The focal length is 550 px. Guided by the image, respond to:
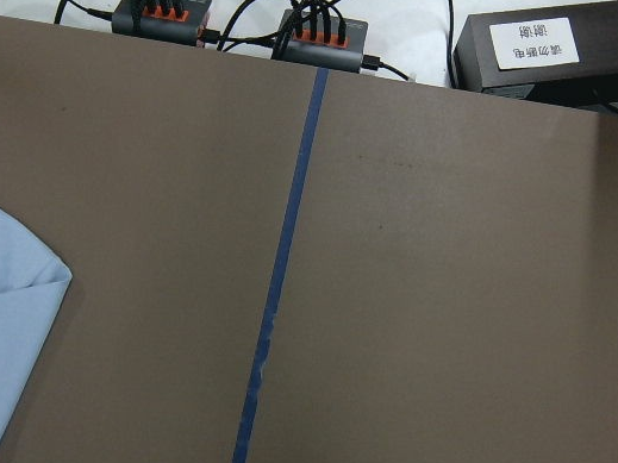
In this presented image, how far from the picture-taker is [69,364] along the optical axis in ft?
1.449

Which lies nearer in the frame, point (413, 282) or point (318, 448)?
point (318, 448)

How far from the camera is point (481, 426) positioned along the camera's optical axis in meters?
0.419

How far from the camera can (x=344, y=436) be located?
420 mm

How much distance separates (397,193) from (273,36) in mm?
233

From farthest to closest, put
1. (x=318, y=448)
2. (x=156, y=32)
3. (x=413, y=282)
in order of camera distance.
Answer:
1. (x=156, y=32)
2. (x=413, y=282)
3. (x=318, y=448)

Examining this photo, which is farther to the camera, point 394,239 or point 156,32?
point 156,32

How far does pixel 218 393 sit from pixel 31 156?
259 mm

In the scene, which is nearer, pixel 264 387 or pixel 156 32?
pixel 264 387

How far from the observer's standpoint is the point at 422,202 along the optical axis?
46.3 centimetres

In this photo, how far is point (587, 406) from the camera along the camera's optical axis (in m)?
0.420

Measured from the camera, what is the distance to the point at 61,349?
1.459ft

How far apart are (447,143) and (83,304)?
0.331 meters

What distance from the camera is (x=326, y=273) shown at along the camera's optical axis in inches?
17.76

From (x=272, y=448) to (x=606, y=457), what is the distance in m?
0.257

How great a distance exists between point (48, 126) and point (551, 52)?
473 mm

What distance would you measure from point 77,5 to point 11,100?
181 millimetres

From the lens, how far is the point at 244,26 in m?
0.622

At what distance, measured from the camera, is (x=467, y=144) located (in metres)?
0.474

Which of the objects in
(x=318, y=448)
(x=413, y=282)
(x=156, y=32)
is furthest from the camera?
(x=156, y=32)

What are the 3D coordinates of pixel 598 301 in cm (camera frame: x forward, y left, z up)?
(43.9, -23.6, -5.7)

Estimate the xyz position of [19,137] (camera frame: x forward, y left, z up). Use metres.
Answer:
(0.489, 0.250, 0.081)

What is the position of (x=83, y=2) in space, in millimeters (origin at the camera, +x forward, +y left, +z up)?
(629, 251, 256)
